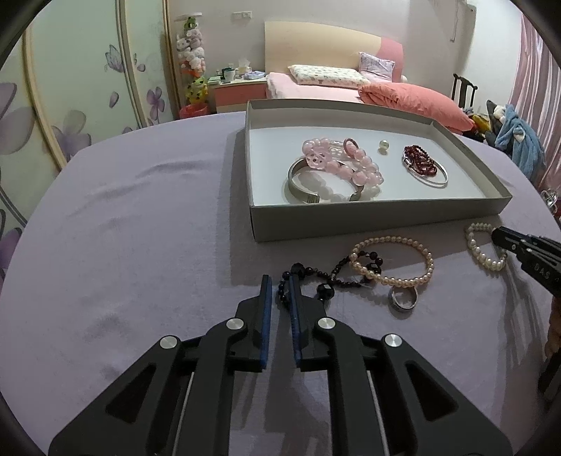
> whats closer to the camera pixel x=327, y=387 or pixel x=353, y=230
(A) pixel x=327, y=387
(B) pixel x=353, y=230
A
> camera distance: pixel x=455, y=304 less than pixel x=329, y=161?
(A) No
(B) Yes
B
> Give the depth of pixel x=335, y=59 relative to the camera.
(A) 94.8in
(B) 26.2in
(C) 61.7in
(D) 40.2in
C
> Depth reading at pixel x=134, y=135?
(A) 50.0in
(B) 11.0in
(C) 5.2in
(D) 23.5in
B
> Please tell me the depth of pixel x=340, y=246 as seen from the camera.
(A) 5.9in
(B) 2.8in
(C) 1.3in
A
